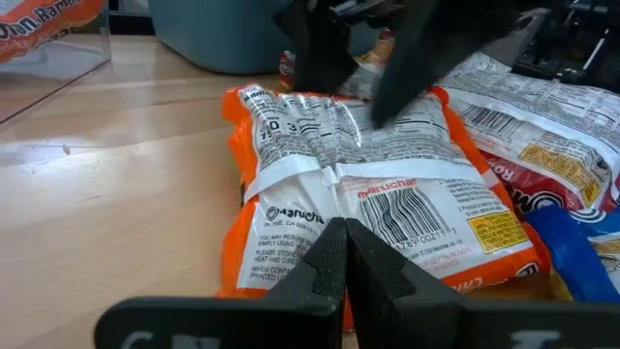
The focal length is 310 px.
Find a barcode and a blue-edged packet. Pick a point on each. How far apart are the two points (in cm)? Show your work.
Barcode: pixel (401, 213), depth ≈ 13.2 cm
Blue-edged packet: pixel (577, 269), depth ≈ 13.8 cm
Offset in the image plane ≈ 8.4 cm
Depth offset = 13.8 - 13.2 = 0.6 cm
Straight-line distance = √(offset in the image plane² + depth offset²) = √(8.4² + 0.6²) = 8.4 cm
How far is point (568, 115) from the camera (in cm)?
21.2
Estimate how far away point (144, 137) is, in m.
0.206
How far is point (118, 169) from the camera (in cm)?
17.4
